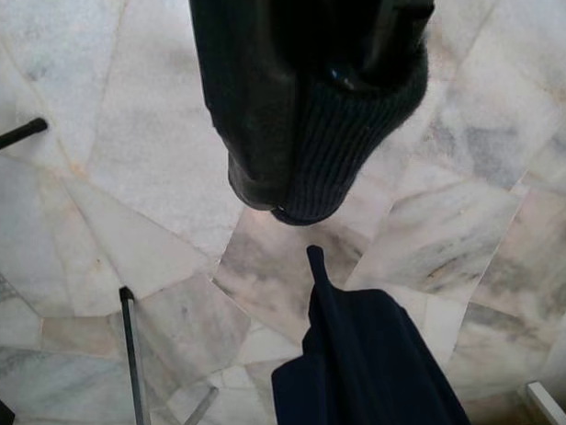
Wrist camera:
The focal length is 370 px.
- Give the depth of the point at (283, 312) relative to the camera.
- about 93.0 centimetres
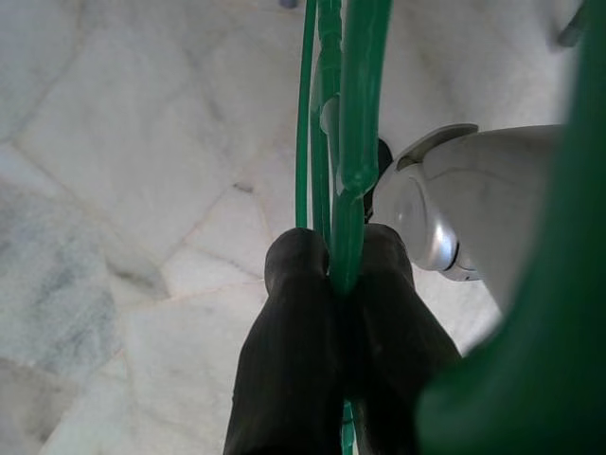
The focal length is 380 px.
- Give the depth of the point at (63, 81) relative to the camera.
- about 58.0 centimetres
